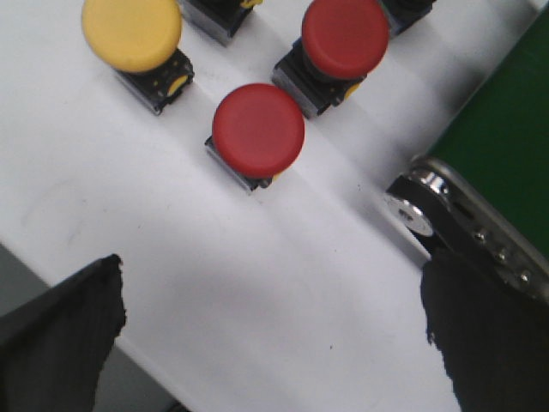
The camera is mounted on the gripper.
Less than 100 mm from the camera: is that where point (223,227) is? (Y/N)
Answer: N
Where along the depth axis is point (180,302), counting from the camera in millimetres?
Answer: 232
Find the yellow button. Give the pixel, then the depth in millimetres. Don't guess: give 'null' if it isn't shown.
Answer: (130,33), 165 mm
Can you see the white table? (Y/N)
Answer: Y
